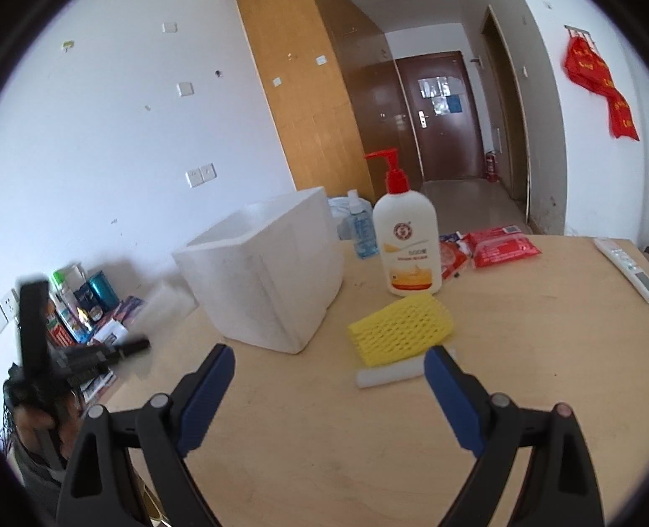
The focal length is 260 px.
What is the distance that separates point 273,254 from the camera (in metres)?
0.265

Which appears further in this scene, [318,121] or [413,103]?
[413,103]

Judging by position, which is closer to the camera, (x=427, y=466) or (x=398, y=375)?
(x=427, y=466)

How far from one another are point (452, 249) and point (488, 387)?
0.241 m

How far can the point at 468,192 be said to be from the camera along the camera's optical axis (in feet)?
9.249

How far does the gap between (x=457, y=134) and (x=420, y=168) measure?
81.6 centimetres

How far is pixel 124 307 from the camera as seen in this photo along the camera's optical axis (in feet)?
2.164

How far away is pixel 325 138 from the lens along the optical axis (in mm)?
1551

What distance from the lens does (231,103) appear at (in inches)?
50.33

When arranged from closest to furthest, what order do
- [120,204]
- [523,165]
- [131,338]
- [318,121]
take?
[131,338] < [120,204] < [318,121] < [523,165]

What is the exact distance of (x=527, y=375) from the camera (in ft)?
0.567

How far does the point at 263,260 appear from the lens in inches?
9.94

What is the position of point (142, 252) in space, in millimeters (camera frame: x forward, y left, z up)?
(904, 786, 56)

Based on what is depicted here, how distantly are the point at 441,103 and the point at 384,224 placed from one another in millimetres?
3829

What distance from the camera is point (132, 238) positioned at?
86.3 centimetres

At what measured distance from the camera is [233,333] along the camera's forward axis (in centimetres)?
35.2

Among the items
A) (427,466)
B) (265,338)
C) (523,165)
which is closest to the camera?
(427,466)

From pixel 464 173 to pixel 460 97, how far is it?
120.3 cm

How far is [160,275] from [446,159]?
3.846 meters

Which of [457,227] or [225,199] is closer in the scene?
[225,199]

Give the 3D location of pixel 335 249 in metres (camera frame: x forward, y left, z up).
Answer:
(0.385, -0.017, 0.022)

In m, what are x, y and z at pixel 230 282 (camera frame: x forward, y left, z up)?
(0.275, 0.105, -0.020)

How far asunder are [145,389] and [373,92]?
7.481 ft
